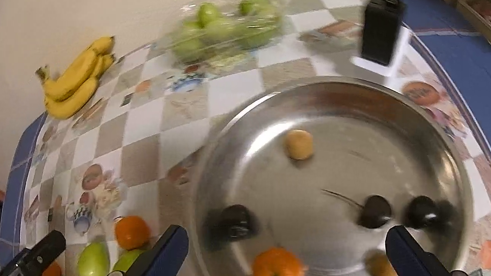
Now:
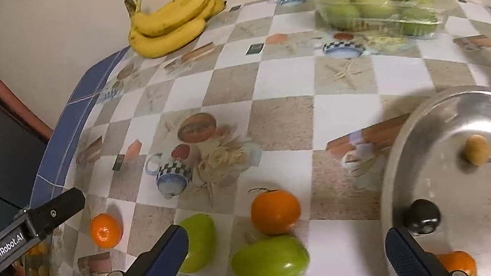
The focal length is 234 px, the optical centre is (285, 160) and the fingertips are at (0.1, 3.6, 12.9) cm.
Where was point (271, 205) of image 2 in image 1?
[122, 228]
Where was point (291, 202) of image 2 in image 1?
[138, 224]
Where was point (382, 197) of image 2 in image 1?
[186, 212]
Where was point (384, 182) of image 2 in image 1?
[187, 199]
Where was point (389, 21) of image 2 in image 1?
[227, 42]
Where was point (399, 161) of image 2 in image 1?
[201, 177]
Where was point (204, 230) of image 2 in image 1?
[97, 254]
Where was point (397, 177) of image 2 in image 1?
[198, 192]
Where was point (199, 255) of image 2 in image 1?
[98, 272]
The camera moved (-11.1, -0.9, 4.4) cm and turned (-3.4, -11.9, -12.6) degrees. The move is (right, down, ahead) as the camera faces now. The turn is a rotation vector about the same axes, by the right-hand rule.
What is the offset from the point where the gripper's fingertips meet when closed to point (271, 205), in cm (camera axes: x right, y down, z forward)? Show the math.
Same point in image 1: (122, 228)
Lens distortion: too large to triangulate
Depth ≈ 16.0 cm
Right of the camera = (x - centre x) × depth / focal length = (271 - 285) × 16.0 / 234 = -1.0 cm
Down from the camera = (y - centre y) × depth / focal length = (205 - 160) × 16.0 / 234 = 3.1 cm
From the fingertips = (right, down, depth) - fingertips = (-1.0, 3.1, 16.0) - (0.1, 3.6, 12.9) = (-1.1, -0.5, 3.1) cm
Would the fingertips close on that exact spot? no
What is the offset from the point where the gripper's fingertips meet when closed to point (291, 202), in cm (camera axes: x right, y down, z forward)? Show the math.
Same point in image 1: (138, 224)
Lens distortion: too large to triangulate
Depth ≈ 16.3 cm
Right of the camera = (x - centre x) × depth / focal length = (291 - 285) × 16.3 / 234 = 0.4 cm
Down from the camera = (y - centre y) × depth / focal length = (202 - 160) × 16.3 / 234 = 2.9 cm
From the fingertips = (right, down, depth) - fingertips = (0.4, 2.9, 16.3) - (0.1, 3.6, 12.9) = (0.3, -0.7, 3.4) cm
Would the fingertips close on that exact spot? no
